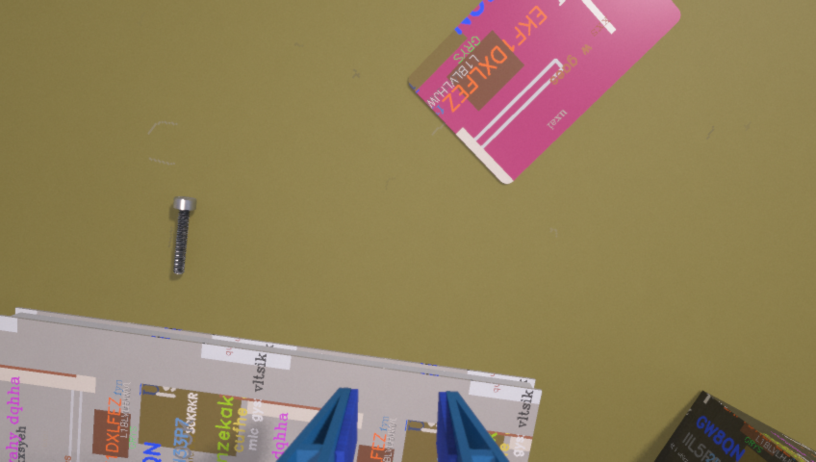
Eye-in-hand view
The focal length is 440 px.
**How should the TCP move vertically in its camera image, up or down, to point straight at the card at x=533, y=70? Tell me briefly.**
The gripper should go up.

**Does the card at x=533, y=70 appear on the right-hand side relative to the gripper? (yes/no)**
Yes

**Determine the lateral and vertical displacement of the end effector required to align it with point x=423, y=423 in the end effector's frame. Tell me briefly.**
Move 0.9 cm to the right and 3.2 cm down.

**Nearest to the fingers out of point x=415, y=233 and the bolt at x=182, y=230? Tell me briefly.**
Pretty sure it's point x=415, y=233.

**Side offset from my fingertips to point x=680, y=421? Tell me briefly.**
That's 11.4 cm to the right.

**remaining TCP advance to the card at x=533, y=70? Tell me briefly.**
5.7 cm along the approach axis.

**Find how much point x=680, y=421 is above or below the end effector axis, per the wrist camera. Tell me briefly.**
That's 3.7 cm down, gripper frame.

